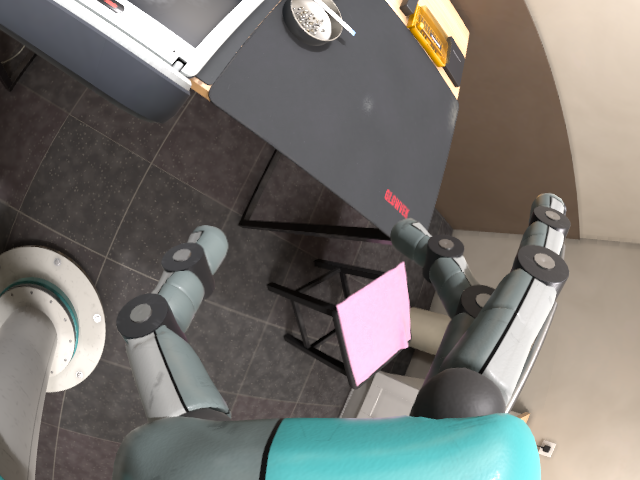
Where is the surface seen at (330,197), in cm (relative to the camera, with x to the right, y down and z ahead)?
(4.7, -19.2, 140.1)

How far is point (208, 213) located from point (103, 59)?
40.10 inches

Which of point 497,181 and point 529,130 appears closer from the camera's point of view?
point 529,130

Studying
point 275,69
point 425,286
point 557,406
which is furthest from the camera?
point 425,286

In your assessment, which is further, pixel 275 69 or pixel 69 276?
pixel 69 276

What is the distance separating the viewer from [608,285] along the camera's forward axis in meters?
1.222

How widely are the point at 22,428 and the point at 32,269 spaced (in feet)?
1.990

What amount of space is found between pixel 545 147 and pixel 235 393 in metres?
1.642

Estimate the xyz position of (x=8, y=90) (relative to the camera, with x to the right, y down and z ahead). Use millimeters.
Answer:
(-961, -461, 533)

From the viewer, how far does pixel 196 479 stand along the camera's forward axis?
0.088ft

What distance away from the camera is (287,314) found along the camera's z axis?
4.273 ft

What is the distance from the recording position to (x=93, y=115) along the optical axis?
29.73 inches

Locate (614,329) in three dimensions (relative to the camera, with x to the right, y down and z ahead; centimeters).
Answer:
(159.9, 48.6, 110.6)

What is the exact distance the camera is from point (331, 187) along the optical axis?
0.414 meters

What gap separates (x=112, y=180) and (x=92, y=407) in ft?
2.618

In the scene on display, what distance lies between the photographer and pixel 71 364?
0.718 m

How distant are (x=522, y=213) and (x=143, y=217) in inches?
73.39

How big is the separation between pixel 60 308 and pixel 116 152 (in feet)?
1.669

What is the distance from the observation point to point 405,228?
113 mm

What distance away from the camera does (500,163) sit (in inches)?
49.54

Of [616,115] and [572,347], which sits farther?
[572,347]

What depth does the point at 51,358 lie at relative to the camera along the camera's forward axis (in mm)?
517

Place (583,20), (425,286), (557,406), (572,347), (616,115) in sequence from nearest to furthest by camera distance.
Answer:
(583,20), (616,115), (557,406), (572,347), (425,286)
